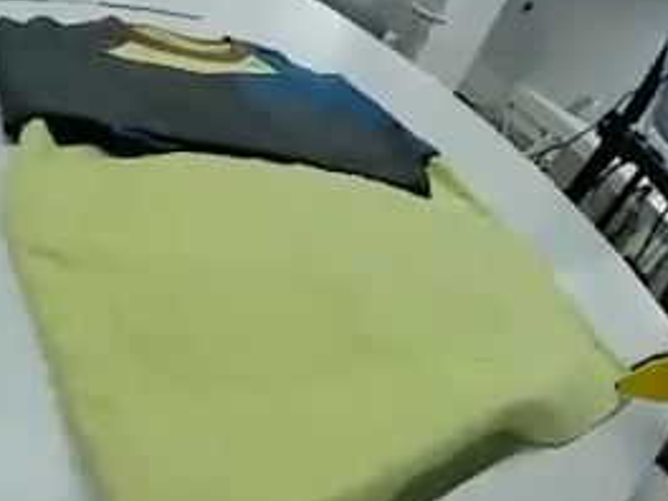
Tell me the depth offset from point (603, 373) to point (398, 158).
71 mm
Depth reading at point (590, 299)?
439 mm
How far away from the viewer does point (606, 153) sit?
899 mm
Based on this photo, what's the distance between point (56, 185) and point (603, 373)?
346 mm
What's the distance from my viewpoint to point (272, 474)?
141 mm
Estimate the camera's range to point (102, 92).
274 mm
Tell me how far into the scene point (56, 185) sits, measured from the camera.
202 mm
